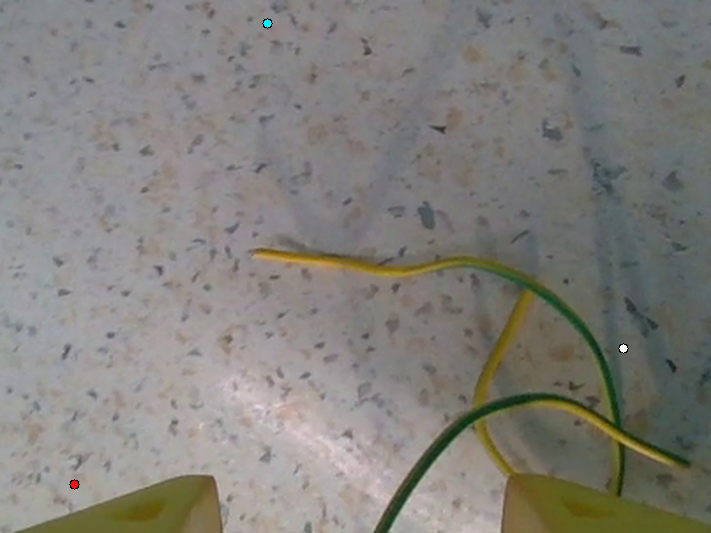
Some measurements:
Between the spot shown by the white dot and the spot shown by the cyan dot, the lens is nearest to the spot shown by the white dot.
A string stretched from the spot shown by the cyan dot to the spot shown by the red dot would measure 117 millimeters.
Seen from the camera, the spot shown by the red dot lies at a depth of 167 millimeters.
